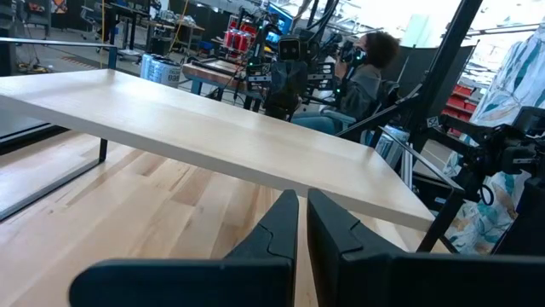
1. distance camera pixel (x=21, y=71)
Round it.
Roughly 3.1 metres.
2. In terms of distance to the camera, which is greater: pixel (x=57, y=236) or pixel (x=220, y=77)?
That's pixel (x=220, y=77).
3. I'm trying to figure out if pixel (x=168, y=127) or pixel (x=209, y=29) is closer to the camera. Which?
Looks like pixel (x=168, y=127).
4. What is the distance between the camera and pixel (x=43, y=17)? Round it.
4.7 metres, roughly.
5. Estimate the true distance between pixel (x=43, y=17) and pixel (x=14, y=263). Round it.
It comes to 6.2 metres.
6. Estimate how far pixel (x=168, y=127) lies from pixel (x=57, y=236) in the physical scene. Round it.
Estimated: 0.2 metres.
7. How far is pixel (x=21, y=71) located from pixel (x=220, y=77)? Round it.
Close to 2.9 metres.
